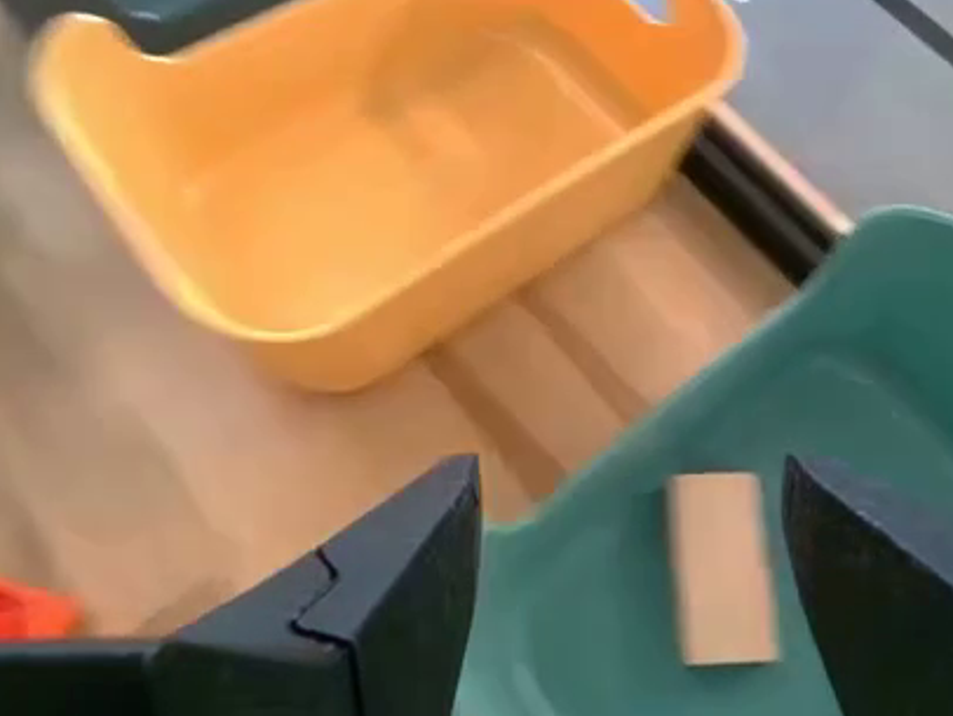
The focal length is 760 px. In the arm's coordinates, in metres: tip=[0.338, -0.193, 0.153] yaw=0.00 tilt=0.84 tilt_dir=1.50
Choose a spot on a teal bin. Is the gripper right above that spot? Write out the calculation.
Teal bin: pixel (874, 383)
Where the gripper would land: (565, 632)
Error right in the picture: about 0.118 m
Error up in the picture: about 0.091 m
Picture right, in the arm's axes = (cos(yaw), sin(yaw)) = (cos(0.00), sin(0.00)) = (1.000, 0.000)
Picture up, in the arm's axes = (-sin(yaw), cos(yaw)) = (0.000, 1.000)
Move = error right * picture right + error up * picture up = 0.118 * (1.000, 0.000) + 0.091 * (0.000, 1.000) = (0.118, 0.091) m
Goal = tip + move = (0.338, -0.193) + (0.118, 0.091) = (0.456, -0.102) m
Length of the move = sqrt(0.118^2 + 0.091^2) = 0.149 m
Lined up (within 0.02 m)? 0.149 >= 0.02, so no
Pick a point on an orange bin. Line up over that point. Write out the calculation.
Orange bin: pixel (353, 165)
Where the gripper would land: (565, 632)
Error right in the picture: about -0.090 m
Error up in the picture: about 0.182 m
Picture right, in the arm's axes = (cos(yaw), sin(yaw)) = (cos(0.00), sin(0.00)) = (1.000, 0.000)
Picture up, in the arm's axes = (-sin(yaw), cos(yaw)) = (0.000, 1.000)
Move = error right * picture right + error up * picture up = -0.090 * (1.000, 0.000) + 0.182 * (0.000, 1.000) = (-0.090, 0.182) m
Goal = tip + move = (0.338, -0.193) + (-0.090, 0.182) = (0.248, -0.011) m
Length of the move = sqrt((-0.090)^2 + 0.182^2) = 0.203 m
Lined up already (within 0.02 m)? 0.203 >= 0.02, so no
